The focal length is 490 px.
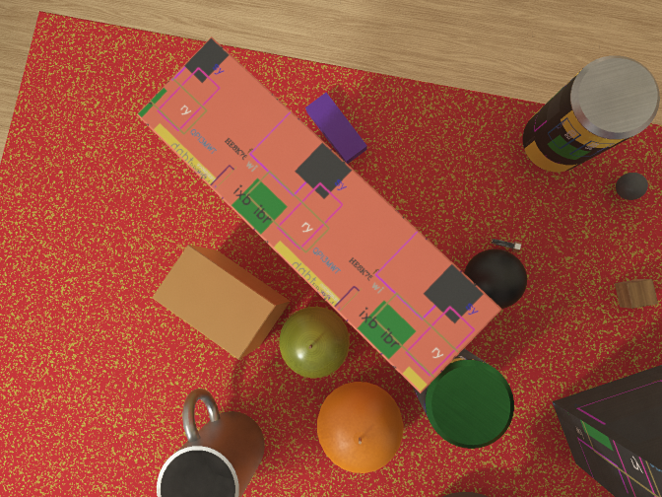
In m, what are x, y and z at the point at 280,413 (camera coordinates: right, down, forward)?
(-0.052, 0.167, 0.497)

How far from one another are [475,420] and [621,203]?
0.913 feet

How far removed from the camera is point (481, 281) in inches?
17.50

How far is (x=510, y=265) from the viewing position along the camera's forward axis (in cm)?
44.1

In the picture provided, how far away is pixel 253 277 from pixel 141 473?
23.3 cm

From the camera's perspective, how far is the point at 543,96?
131.3 centimetres

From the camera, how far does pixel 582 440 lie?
432mm

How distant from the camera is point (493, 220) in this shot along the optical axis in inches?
19.57

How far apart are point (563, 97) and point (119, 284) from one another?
0.456 m

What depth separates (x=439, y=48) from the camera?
4.388 feet

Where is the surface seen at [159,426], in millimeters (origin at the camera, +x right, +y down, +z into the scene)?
(-177, 183, 503)

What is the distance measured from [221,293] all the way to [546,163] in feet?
1.080

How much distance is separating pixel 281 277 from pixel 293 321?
68 millimetres

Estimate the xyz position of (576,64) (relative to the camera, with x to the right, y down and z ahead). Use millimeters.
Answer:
(652, -487, 1313)

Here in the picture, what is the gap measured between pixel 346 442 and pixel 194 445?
0.414 ft

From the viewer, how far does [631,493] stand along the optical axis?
14.42 inches

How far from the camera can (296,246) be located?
0.223 m

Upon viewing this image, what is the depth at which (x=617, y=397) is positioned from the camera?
0.437 meters
